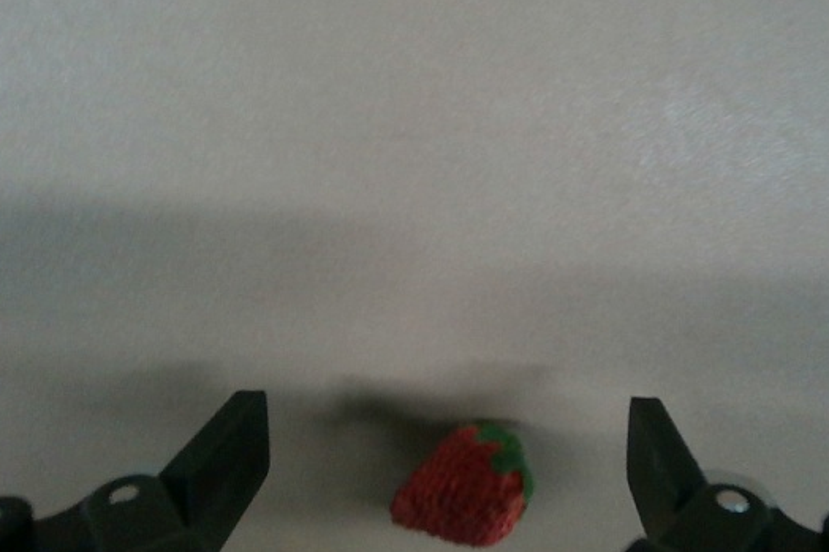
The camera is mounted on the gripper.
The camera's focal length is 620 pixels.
I'd like to know the width of the strawberry. Report lengths in centimetres.
Answer: 3.3 cm
